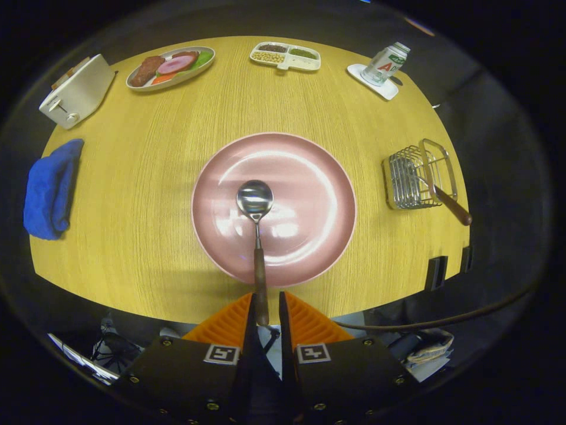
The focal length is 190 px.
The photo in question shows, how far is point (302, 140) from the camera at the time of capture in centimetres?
23.0

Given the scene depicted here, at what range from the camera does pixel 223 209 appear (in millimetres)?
220

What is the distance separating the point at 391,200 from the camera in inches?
10.75

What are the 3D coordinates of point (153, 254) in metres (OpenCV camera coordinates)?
(-0.167, 0.062, 0.199)

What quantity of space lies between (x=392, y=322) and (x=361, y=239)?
5.227ft

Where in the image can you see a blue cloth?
(48, 189)

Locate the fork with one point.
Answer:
(446,198)

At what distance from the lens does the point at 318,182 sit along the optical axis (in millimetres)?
251

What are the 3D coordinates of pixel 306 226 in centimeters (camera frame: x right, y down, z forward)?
(3.1, 2.0, 24.3)

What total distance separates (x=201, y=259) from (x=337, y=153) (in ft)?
0.858

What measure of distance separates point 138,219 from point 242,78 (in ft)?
1.090

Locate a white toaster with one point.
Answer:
(76, 91)

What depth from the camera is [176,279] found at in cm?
20.1

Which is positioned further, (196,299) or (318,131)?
(318,131)

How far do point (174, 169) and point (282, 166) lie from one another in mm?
147

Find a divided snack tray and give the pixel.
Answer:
(285,56)

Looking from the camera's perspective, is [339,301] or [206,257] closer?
[206,257]

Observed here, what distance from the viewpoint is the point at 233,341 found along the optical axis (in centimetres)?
7.9

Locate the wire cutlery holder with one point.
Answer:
(410, 177)

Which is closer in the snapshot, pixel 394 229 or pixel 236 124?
pixel 236 124

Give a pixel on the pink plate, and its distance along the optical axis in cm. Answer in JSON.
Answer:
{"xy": [319, 177], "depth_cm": 25.1}

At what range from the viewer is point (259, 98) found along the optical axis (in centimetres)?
26.4

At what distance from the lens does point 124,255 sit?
0.187 metres
